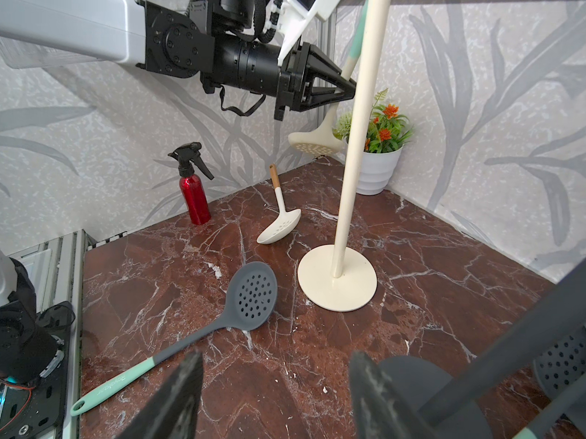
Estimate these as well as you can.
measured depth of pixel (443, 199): 59 cm
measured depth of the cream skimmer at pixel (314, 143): 42 cm
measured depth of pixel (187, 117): 59 cm
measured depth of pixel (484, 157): 50 cm
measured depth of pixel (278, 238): 49 cm
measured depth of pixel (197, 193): 54 cm
